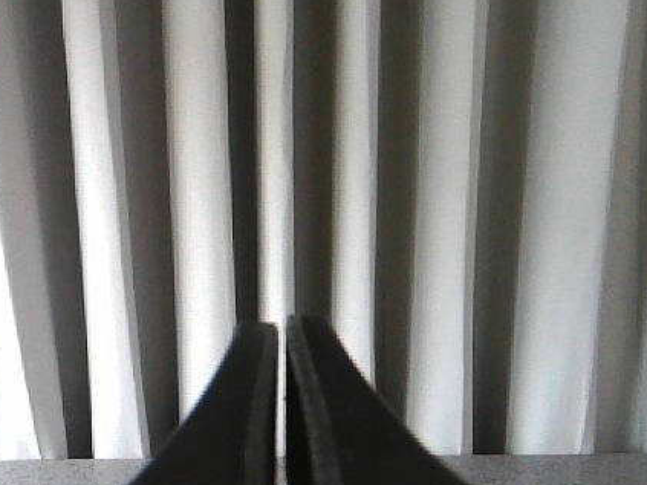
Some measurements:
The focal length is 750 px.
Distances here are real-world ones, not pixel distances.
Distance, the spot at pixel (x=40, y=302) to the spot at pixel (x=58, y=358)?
0.066 meters.
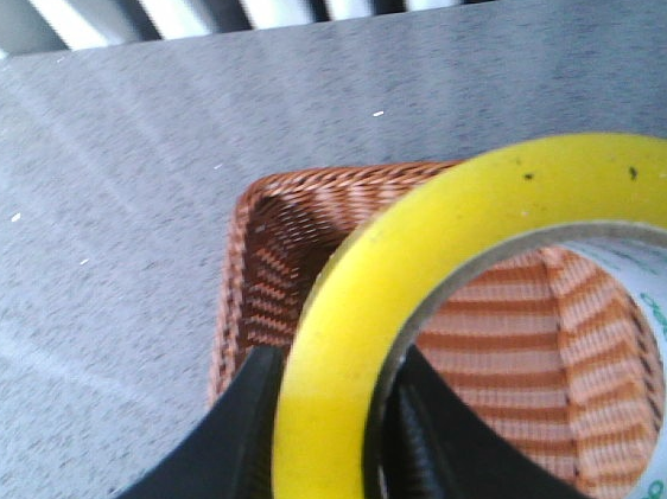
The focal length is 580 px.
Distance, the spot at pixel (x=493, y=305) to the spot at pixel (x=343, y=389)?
0.322 meters.
